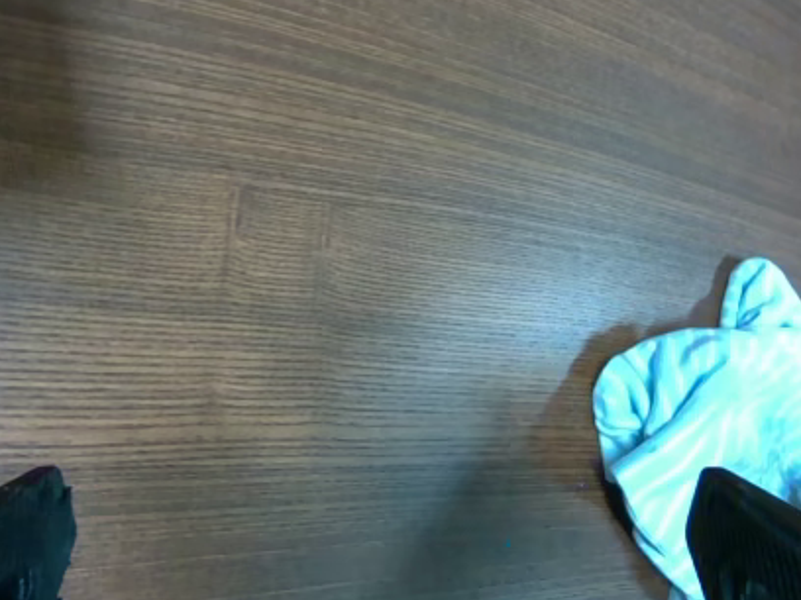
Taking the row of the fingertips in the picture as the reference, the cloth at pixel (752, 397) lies above it.
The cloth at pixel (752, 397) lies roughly 30.4 centimetres from the fingertips.
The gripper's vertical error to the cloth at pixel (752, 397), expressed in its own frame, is 13.0 centimetres down.
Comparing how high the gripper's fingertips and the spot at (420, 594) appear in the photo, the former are higher.
